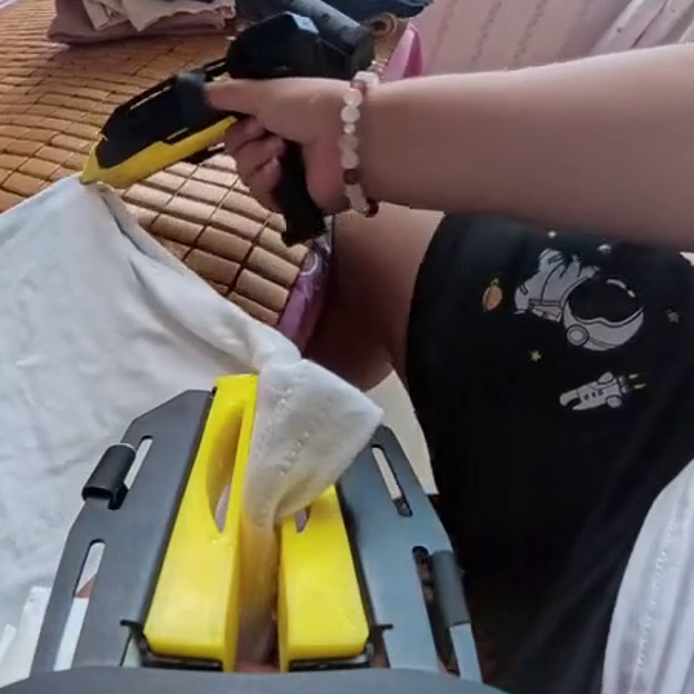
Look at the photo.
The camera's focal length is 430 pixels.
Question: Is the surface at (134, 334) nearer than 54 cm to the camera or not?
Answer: Yes

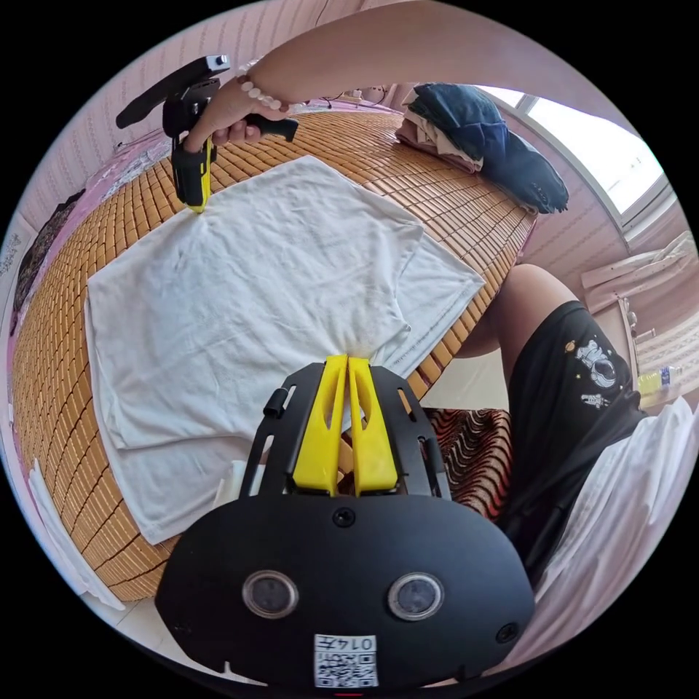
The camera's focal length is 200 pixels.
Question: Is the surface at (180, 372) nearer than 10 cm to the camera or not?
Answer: No

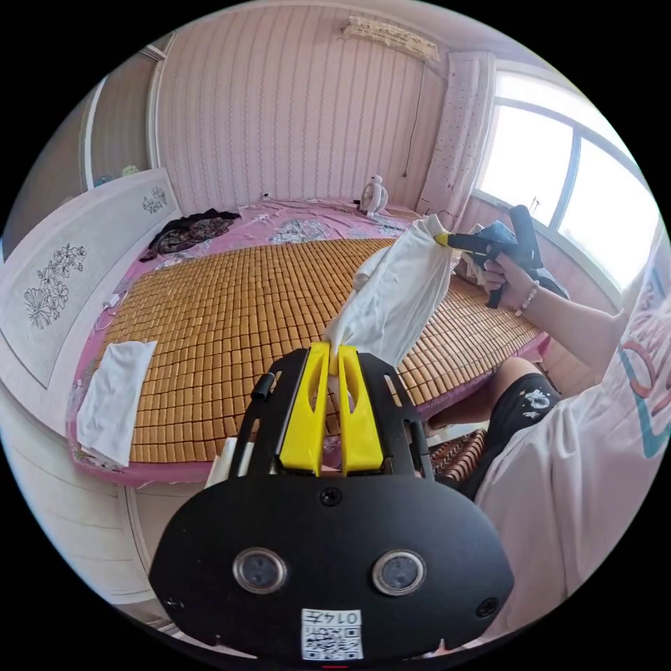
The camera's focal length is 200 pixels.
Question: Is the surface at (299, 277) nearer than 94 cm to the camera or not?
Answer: Yes

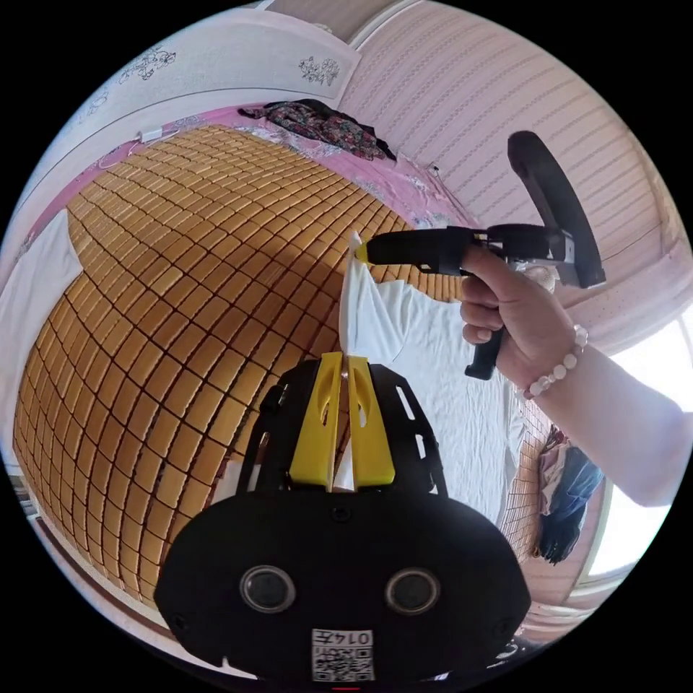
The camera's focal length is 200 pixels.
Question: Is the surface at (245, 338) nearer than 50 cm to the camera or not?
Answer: Yes

